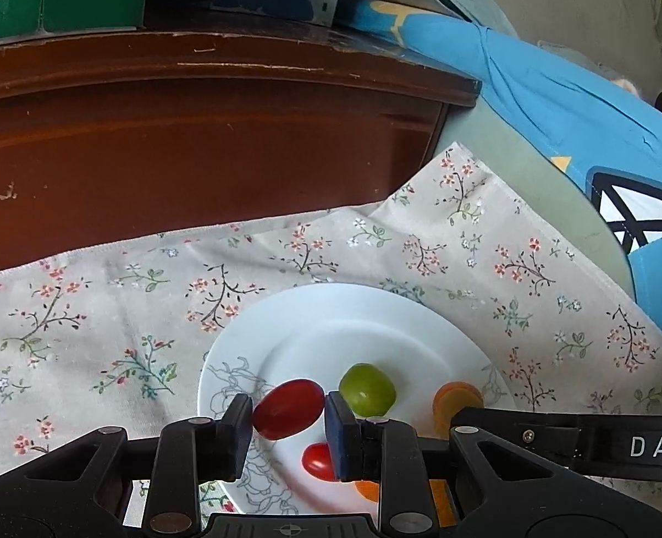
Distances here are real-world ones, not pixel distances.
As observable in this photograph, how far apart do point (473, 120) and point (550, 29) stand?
0.850 m

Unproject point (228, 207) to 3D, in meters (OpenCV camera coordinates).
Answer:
(-0.081, -0.050, 0.317)

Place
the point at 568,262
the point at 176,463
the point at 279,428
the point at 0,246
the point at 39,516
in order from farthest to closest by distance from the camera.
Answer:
the point at 568,262, the point at 0,246, the point at 279,428, the point at 176,463, the point at 39,516

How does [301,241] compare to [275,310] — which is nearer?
[275,310]

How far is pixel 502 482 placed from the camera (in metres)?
0.067

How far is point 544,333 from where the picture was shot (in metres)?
0.329

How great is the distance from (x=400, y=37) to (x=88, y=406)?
0.472 meters

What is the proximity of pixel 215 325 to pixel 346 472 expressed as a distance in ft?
0.583

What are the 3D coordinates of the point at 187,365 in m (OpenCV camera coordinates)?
(-0.084, 0.057, 0.228)

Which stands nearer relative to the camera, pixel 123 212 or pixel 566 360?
pixel 123 212

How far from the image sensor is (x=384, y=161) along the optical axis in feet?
1.235

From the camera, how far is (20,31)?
14.3cm

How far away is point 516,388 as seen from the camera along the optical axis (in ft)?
0.938

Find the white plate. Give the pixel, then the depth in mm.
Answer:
(429, 320), 298 mm

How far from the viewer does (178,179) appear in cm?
27.4

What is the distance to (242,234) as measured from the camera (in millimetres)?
331

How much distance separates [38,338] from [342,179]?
0.905 ft

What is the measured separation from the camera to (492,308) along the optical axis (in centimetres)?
34.3
